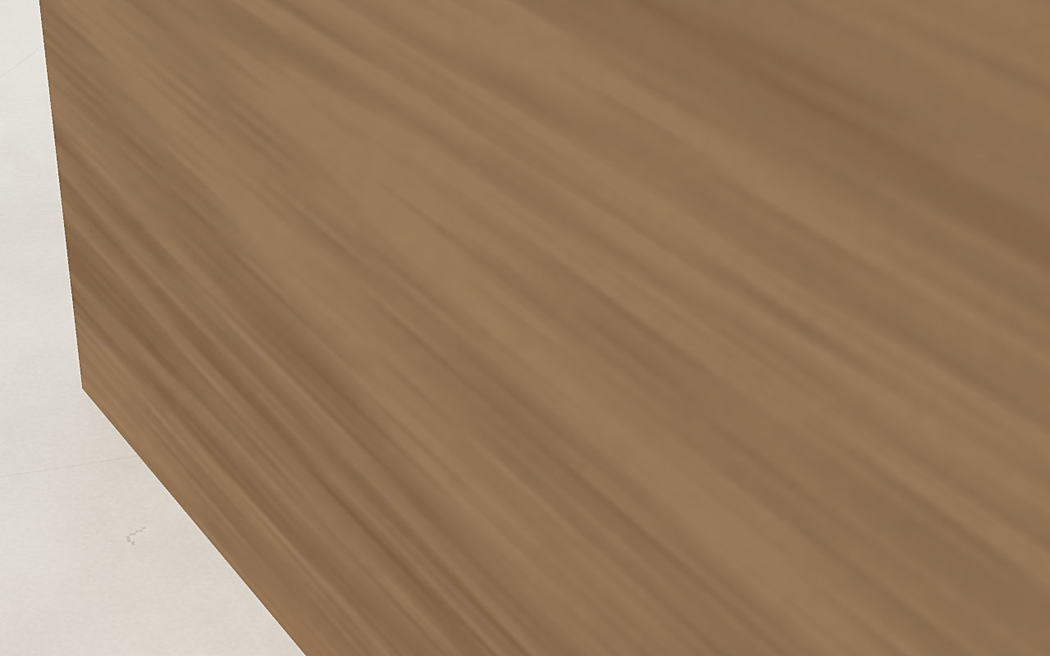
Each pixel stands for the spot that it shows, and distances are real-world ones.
Question: dist pixel (804, 471) to pixel (736, 46)?
Answer: 3.6 cm

Question: Is the camera more than 20 cm away from pixel (736, 46)? Yes or no?
Answer: no

Question: How far from the camera would you say pixel (559, 249) is?
Answer: 17.6 cm

Question: how about pixel (835, 604), is it farther than 40 cm from the camera
Yes or no?
Answer: no

Question: How far back from the lens is pixel (280, 330)?
Answer: 24.0 cm

